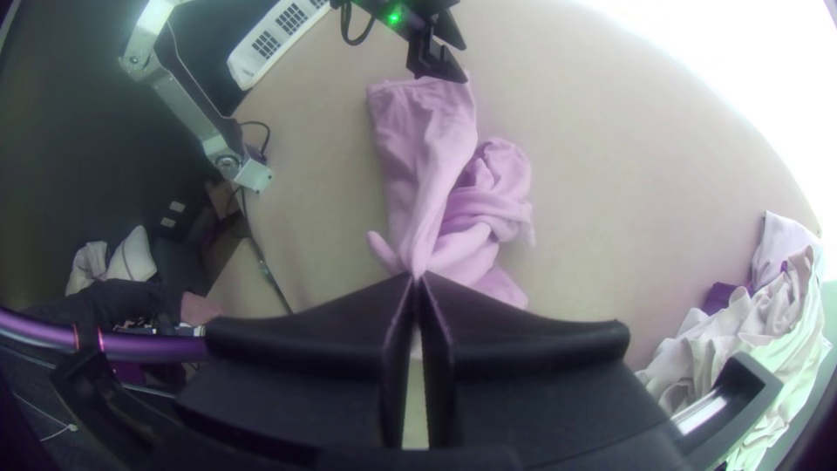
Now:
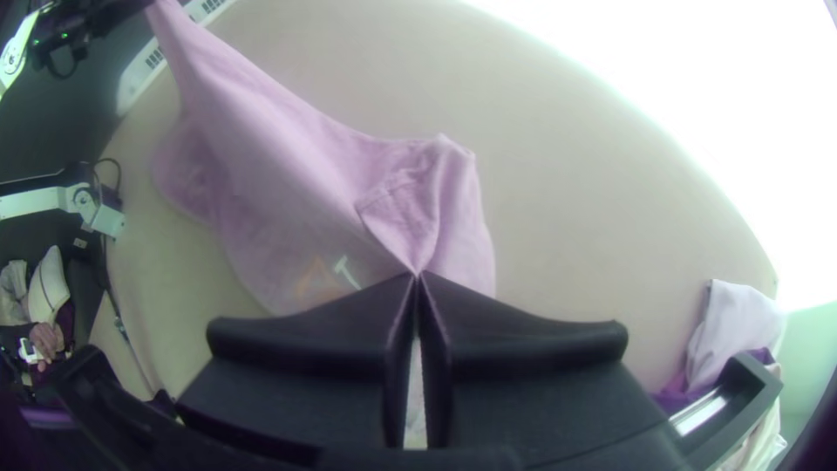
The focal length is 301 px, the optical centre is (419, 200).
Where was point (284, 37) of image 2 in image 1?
hidden
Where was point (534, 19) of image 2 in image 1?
[623, 10]
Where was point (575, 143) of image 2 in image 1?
[664, 104]
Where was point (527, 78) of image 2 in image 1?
[626, 56]
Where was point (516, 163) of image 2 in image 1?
[628, 116]
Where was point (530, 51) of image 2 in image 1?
[625, 36]
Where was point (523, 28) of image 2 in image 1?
[617, 18]
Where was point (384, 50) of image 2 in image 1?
[519, 33]
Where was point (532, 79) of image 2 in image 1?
[630, 58]
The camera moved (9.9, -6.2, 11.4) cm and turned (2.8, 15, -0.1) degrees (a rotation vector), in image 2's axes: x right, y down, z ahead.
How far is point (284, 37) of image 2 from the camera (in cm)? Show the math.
In image 1: hidden, so can't triangulate
Estimated depth ≈ 40.3 cm
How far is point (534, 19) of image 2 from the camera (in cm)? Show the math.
In image 1: (623, 10)
Lens distortion: too large to triangulate
Estimated depth ≈ 36.5 cm
